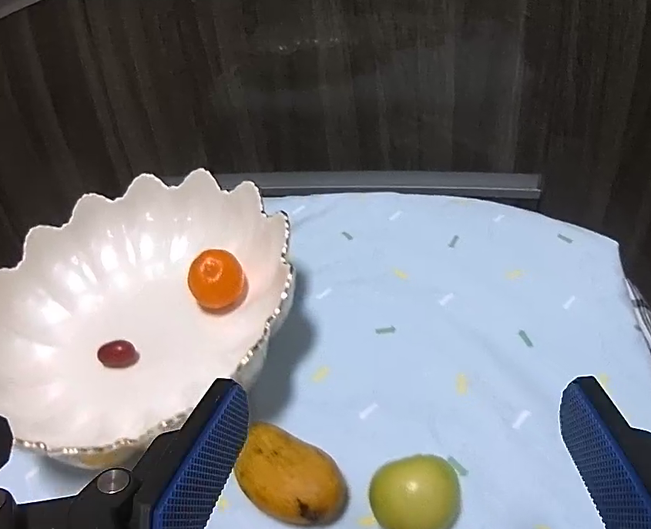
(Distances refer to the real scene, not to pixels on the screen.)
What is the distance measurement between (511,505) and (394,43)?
46.0 centimetres

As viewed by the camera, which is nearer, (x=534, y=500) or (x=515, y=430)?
(x=534, y=500)

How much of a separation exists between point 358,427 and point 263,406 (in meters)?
0.067

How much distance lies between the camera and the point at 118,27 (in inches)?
20.51

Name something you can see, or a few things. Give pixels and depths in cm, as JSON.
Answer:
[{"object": "white scalloped bowl", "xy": [50, 293], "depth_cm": 38.4}, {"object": "tangerine", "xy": [217, 279], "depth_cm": 35.7}, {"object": "small red fruit", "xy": [117, 354], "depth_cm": 33.2}, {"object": "mango", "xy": [288, 475], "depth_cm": 23.4}, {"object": "green apple", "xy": [415, 496], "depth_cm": 20.7}, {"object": "pale blue cloth", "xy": [436, 302], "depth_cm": 35.2}]

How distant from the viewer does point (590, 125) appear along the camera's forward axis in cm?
48.6

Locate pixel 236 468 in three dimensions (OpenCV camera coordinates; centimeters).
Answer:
(-5.4, 11.5, 25.2)

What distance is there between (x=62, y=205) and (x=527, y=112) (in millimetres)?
757

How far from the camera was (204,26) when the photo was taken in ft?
1.661

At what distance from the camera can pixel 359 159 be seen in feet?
1.945

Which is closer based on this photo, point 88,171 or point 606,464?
point 606,464

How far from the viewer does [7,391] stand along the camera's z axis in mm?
295

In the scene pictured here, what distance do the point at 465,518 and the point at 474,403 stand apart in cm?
7.8

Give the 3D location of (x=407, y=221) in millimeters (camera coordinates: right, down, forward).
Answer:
(74, -39, 430)

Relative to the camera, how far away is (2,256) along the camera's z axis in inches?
31.85

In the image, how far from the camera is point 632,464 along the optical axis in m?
0.066

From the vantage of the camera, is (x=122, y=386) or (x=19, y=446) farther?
(x=122, y=386)

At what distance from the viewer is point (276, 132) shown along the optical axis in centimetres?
58.8
